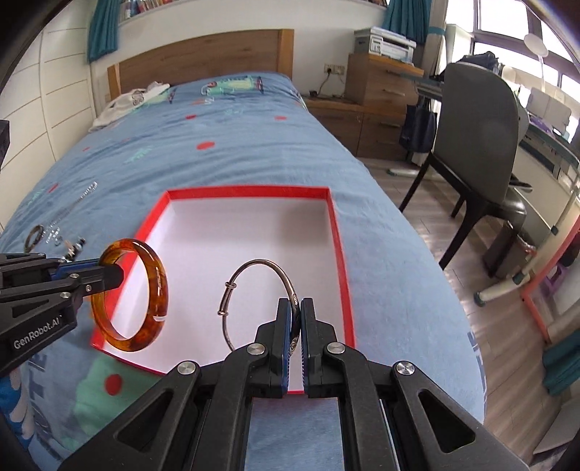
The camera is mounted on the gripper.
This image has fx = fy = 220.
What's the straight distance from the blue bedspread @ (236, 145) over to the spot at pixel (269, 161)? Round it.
13 centimeters
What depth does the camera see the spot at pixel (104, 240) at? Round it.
23 centimeters
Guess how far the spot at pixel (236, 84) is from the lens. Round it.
102 centimeters
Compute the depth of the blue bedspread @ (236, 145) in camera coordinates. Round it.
44 centimeters
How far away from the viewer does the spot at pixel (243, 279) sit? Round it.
21 centimeters
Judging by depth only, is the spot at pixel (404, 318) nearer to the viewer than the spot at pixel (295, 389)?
No
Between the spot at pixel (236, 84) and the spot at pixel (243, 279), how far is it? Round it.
130 centimeters
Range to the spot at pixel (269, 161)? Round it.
37 centimeters
